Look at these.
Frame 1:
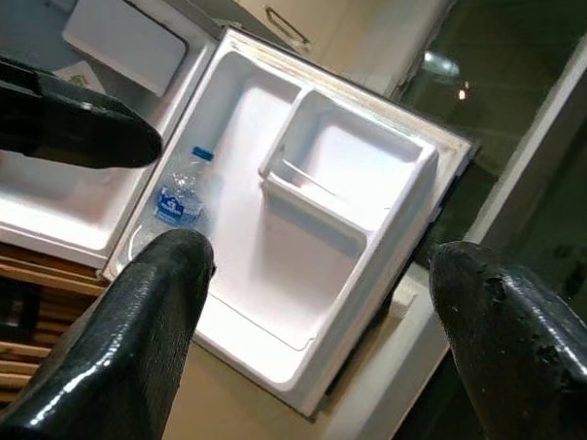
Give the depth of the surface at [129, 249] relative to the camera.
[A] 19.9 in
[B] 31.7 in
A
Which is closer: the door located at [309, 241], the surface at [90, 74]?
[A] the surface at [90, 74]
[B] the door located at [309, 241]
B
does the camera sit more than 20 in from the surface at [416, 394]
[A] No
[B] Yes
B
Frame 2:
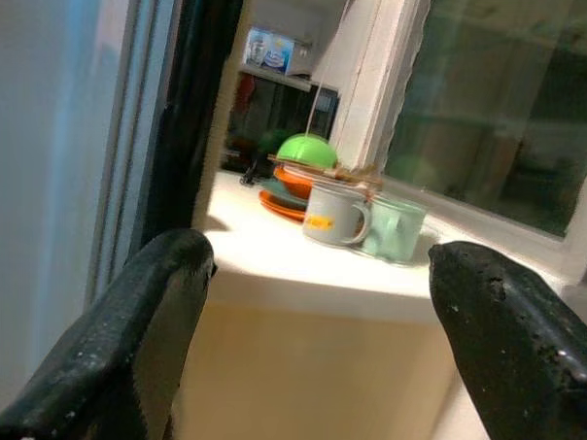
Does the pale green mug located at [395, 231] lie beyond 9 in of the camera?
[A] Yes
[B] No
A
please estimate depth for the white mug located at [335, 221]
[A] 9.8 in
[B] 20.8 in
B
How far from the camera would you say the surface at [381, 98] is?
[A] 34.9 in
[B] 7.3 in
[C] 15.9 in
A
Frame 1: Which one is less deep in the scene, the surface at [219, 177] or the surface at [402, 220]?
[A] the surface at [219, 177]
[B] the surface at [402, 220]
B
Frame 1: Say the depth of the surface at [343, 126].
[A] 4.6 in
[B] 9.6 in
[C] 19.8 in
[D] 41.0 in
C
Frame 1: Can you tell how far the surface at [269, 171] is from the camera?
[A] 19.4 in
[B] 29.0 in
A
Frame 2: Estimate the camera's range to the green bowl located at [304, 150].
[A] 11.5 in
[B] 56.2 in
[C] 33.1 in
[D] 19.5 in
C
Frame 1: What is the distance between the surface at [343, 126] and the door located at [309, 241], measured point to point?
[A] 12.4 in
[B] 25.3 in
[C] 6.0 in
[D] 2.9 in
C
